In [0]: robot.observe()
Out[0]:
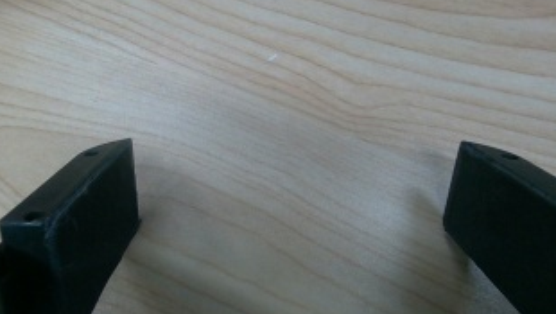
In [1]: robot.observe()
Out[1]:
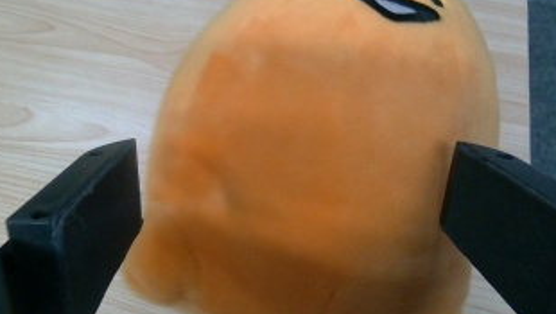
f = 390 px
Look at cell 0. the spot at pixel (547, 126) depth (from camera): 5 inches
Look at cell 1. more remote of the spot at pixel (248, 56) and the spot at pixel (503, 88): The spot at pixel (503, 88)
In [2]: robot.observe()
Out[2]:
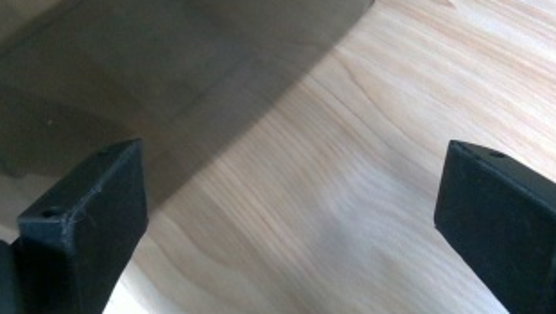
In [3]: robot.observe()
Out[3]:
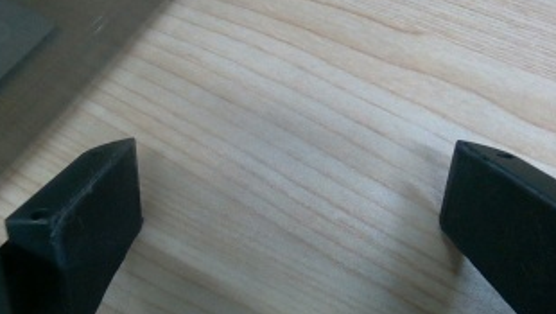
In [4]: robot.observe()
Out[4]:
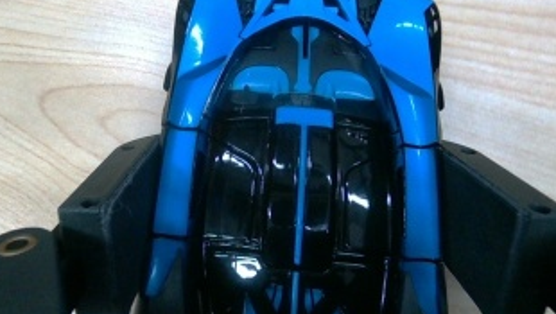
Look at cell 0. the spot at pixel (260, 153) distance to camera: 4 inches
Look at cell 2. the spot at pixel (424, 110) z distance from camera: 6 inches
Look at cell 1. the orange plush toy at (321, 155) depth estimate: 4 inches
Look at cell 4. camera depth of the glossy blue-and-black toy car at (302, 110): 3 inches
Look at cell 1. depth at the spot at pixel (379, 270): 4 inches
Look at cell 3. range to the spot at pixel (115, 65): 5 inches
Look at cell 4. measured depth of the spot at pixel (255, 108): 3 inches
